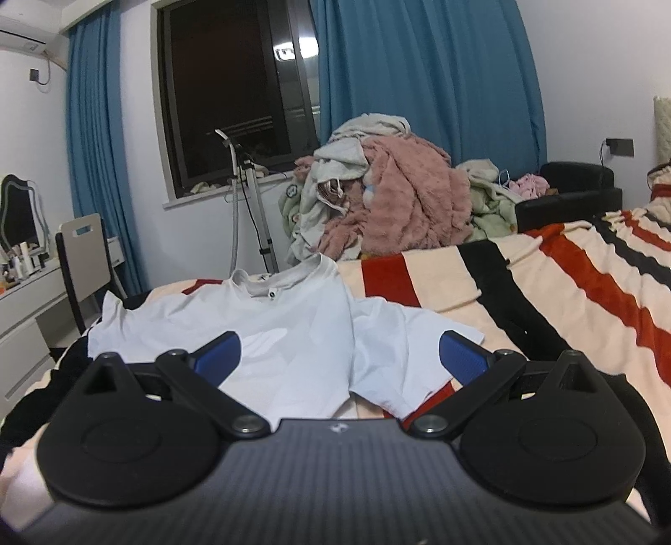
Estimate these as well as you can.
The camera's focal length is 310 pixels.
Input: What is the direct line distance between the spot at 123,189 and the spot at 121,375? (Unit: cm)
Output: 205.3 cm.
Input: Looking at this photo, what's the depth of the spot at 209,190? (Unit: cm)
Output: 169.5 cm.
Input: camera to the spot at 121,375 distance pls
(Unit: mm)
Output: 66 mm.
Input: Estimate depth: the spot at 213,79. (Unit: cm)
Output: 158.3 cm.
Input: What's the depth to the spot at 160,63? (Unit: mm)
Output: 1467 mm.
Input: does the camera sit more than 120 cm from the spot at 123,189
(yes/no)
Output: Yes.
